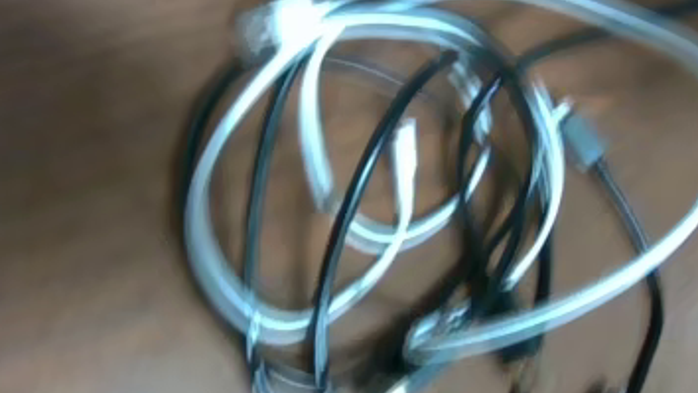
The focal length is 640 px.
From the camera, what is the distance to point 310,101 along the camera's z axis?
0.717 ft

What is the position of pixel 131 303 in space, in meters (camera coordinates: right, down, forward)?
(-0.061, 0.030, 0.185)

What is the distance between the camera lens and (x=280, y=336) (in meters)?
0.200

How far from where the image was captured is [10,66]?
0.608ft

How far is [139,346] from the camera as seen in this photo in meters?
0.184

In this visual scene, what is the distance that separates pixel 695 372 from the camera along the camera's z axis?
0.269 m

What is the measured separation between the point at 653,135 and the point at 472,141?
0.101 m

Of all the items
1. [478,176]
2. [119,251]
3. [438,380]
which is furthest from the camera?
[478,176]

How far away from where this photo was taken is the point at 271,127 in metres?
0.210

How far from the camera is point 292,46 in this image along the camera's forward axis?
0.218 meters

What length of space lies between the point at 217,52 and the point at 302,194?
0.051 meters

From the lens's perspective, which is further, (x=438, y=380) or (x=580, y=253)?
(x=580, y=253)

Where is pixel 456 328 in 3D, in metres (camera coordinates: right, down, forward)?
(0.039, 0.047, 0.225)

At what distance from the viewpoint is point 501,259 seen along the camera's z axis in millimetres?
235

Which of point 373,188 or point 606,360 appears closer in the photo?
point 373,188

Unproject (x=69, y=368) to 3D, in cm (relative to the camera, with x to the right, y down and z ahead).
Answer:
(-7.5, 4.6, 17.6)

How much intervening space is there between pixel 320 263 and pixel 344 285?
0.011 m

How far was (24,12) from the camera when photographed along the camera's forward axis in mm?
189

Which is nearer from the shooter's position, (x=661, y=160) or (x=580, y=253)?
(x=580, y=253)

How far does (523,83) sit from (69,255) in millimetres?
172

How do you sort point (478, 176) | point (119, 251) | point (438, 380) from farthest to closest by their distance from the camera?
point (478, 176) → point (438, 380) → point (119, 251)

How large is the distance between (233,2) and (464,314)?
13.0 centimetres

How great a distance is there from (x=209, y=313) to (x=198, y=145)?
0.051 m
